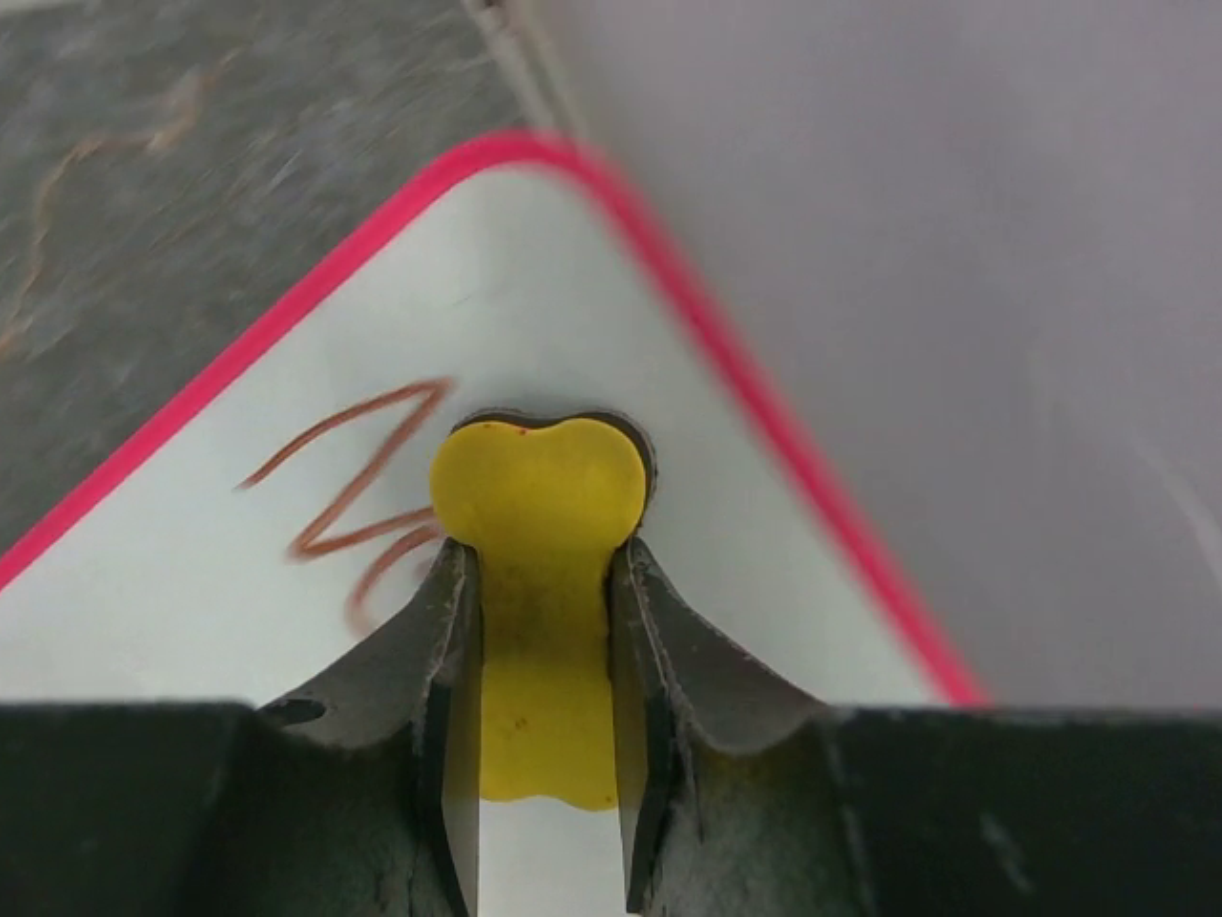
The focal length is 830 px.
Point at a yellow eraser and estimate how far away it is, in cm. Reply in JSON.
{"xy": [541, 488], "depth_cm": 13.4}
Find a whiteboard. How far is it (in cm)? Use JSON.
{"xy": [178, 593], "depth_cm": 17.7}
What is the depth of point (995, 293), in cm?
26.1
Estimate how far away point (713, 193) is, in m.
0.366
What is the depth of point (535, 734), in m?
0.141
